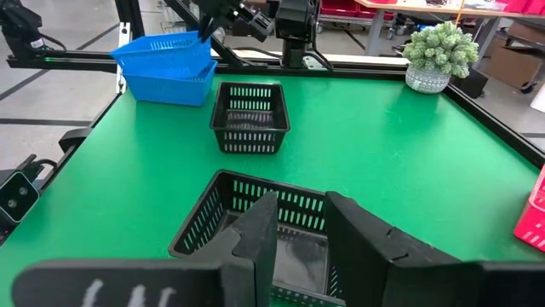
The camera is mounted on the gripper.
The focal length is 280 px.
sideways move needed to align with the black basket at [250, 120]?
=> left 5.2 centimetres
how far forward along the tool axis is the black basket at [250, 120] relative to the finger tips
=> about 37.6 centimetres
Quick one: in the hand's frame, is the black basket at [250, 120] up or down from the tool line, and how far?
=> down 5.6 centimetres
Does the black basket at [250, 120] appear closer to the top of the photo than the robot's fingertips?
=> yes
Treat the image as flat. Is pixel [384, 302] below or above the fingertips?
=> below
